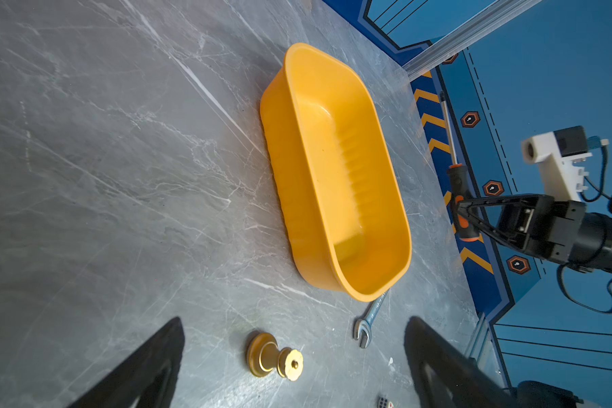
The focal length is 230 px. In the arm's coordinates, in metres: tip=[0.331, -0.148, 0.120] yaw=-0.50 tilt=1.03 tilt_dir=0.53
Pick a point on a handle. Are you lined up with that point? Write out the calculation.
Handle: at (457, 172)
Where the gripper would land if lowered straight down: (200, 315)
Error right in the image ≈ 0.290 m
Error up in the image ≈ 0.161 m
Image right, in the arm's axes = (cos(yaw), sin(yaw)) = (cos(-0.50), sin(-0.50)) = (0.878, -0.479)
Image up, in the arm's axes = (-sin(yaw), cos(yaw)) = (0.479, 0.878)
Move = error right × image right + error up × image up = 0.290 × (0.878, -0.479) + 0.161 × (0.479, 0.878) = (0.332, 0.002) m
Target = tip + move = (0.331, -0.148) + (0.332, 0.002) = (0.663, -0.146) m
Length of the move = √(0.332² + 0.002²) = 0.332 m
Lined up (within 0.02 m)? 0.332 ≥ 0.02, so no
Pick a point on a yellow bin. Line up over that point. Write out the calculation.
Yellow bin: at (332, 167)
Where the gripper would land if lowered straight down: (200, 315)
Error right in the image ≈ 0.159 m
Error up in the image ≈ 0.169 m
Image right, in the arm's axes = (cos(yaw), sin(yaw)) = (cos(-0.50), sin(-0.50)) = (0.878, -0.479)
Image up, in the arm's axes = (-sin(yaw), cos(yaw)) = (0.479, 0.878)
Move = error right × image right + error up × image up = 0.159 × (0.878, -0.479) + 0.169 × (0.479, 0.878) = (0.221, 0.072) m
Target = tip + move = (0.331, -0.148) + (0.221, 0.072) = (0.552, -0.076) m
Length of the move = √(0.221² + 0.072²) = 0.232 m
Lined up before the move (within 0.02 m)? 0.232 ≥ 0.02, so no
